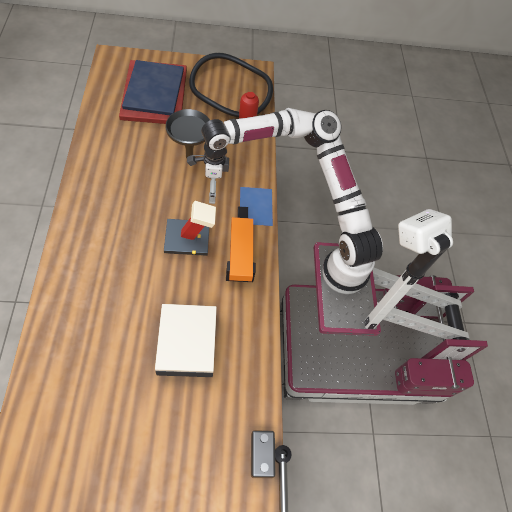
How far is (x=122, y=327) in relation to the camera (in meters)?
1.580

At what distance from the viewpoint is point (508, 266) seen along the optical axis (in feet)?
9.392

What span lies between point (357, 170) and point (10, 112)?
2.261m

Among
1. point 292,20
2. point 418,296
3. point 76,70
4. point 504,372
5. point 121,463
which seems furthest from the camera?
point 292,20

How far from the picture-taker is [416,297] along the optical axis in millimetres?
2019

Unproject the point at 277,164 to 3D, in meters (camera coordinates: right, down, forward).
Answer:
(0.139, -0.590, 3.055)

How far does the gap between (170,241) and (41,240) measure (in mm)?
1217

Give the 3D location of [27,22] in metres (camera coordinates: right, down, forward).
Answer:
(-1.668, -1.704, 3.455)

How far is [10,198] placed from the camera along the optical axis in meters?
2.705

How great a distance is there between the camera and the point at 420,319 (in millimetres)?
1876

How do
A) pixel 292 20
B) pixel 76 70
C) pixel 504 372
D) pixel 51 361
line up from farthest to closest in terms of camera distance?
pixel 292 20
pixel 76 70
pixel 504 372
pixel 51 361

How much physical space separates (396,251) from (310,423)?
3.778 ft

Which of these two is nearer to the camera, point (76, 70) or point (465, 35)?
point (76, 70)

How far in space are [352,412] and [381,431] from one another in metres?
0.160

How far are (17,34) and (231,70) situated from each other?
2.060 m

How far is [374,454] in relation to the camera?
2238mm

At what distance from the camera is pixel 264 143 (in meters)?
2.057

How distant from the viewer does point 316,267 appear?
170.5cm

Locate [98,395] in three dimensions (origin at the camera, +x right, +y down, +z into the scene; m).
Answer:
(-0.487, 0.431, 1.464)

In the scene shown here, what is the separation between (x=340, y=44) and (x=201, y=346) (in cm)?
308.8

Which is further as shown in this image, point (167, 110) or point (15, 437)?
point (167, 110)

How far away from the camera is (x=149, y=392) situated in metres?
1.486
